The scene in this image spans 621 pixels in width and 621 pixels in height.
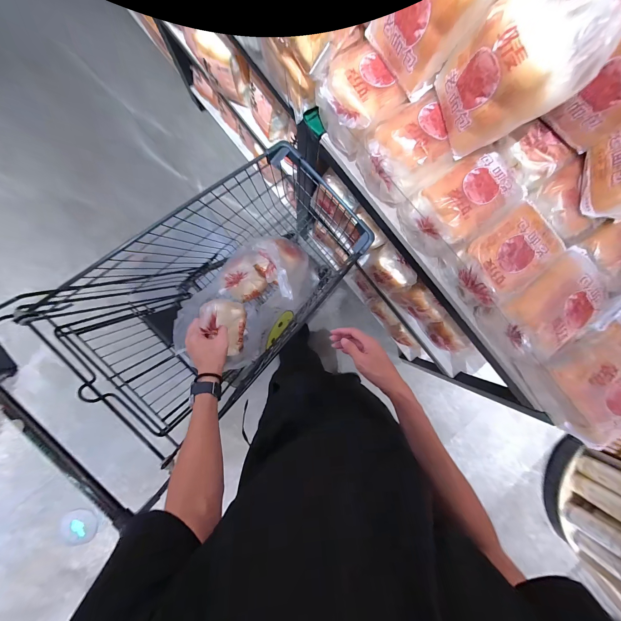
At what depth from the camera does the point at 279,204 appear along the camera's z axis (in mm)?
939

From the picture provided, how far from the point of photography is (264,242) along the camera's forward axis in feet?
2.592

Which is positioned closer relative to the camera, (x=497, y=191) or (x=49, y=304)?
(x=497, y=191)

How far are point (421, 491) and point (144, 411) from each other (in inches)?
22.16

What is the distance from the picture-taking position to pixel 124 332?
0.680m

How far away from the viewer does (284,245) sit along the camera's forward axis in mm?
828

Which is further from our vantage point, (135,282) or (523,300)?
(135,282)

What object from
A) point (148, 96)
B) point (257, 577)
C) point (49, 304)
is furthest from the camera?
point (148, 96)

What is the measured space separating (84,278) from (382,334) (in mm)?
1257

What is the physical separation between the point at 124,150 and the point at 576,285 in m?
2.023

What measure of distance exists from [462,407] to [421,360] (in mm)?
477

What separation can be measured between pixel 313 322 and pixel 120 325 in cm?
92.7

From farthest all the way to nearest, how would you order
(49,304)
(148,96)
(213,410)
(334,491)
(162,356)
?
(148,96), (162,356), (49,304), (213,410), (334,491)

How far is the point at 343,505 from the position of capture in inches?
16.17

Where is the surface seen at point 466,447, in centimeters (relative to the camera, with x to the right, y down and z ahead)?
(90.1, 79.5, 151.6)

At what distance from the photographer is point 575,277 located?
49.5cm

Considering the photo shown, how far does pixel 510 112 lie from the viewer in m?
0.390

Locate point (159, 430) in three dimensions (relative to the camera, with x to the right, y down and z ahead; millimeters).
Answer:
(-329, 262, 572)

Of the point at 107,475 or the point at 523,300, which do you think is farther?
the point at 107,475

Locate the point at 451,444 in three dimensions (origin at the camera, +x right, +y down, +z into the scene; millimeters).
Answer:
(815, 775, 1518)

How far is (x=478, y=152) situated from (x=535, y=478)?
73.73 inches

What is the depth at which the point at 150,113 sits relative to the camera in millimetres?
1374

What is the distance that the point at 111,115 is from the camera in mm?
1435
